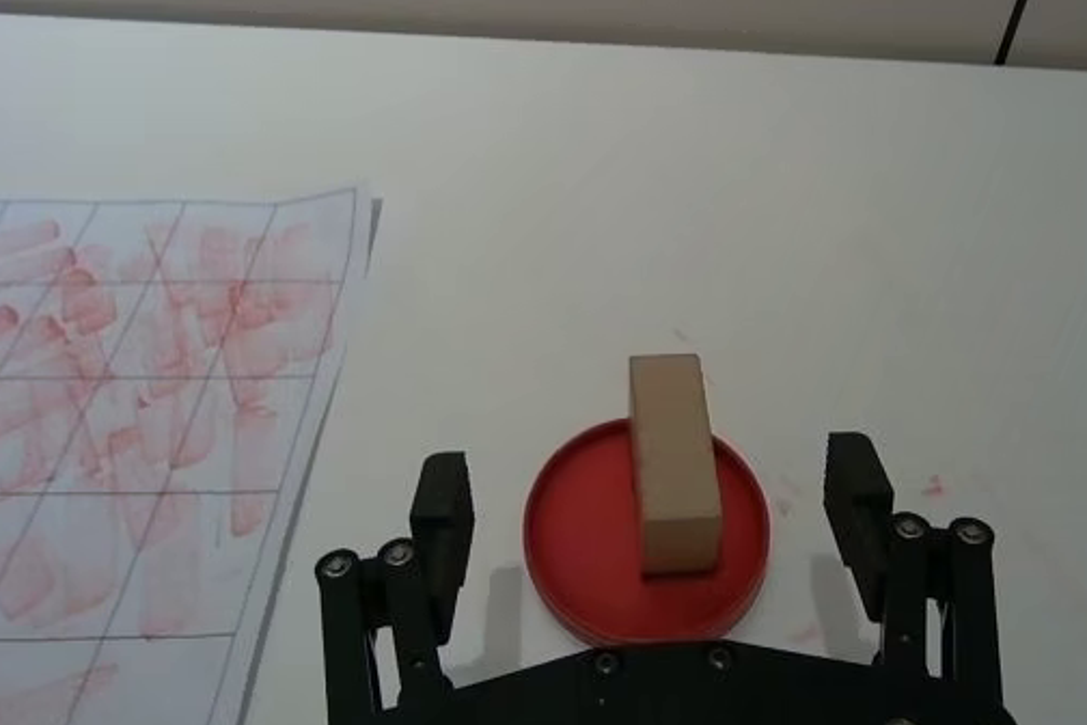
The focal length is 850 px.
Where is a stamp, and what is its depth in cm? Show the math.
Pixel: (673, 469)
Opposite edges: (667, 355), (685, 575)
Apparent span = sqrt((685 - 667)**2 + (575 - 355)**2) = 221 px
Actual span ~ 5.6 cm
Depth = focal length * actual span / apparent span = 850 * 5.6 / 221 = 21.5 cm
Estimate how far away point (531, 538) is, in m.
0.227
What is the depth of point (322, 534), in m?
0.238
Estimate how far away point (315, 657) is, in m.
0.215
